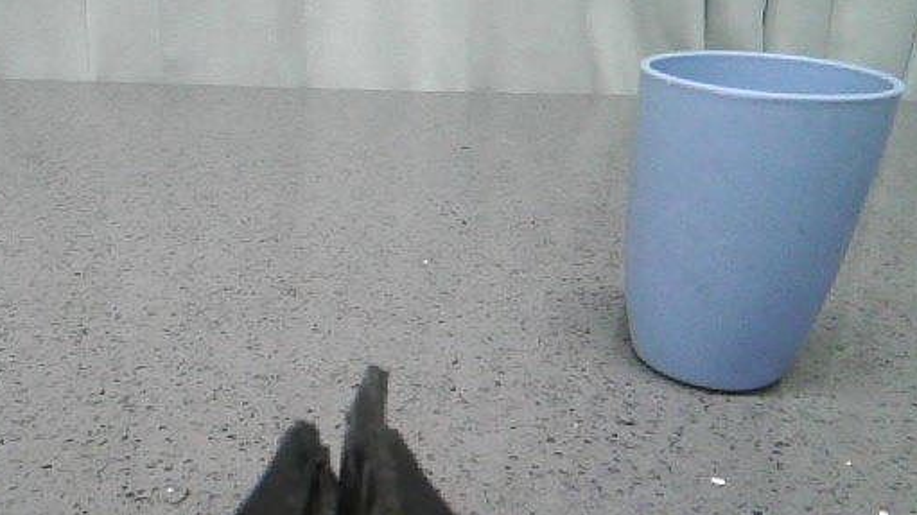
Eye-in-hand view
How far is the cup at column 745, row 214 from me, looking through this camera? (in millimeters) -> Roughly 272 millimeters.
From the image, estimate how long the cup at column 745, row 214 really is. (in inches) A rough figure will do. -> Roughly 5 inches.
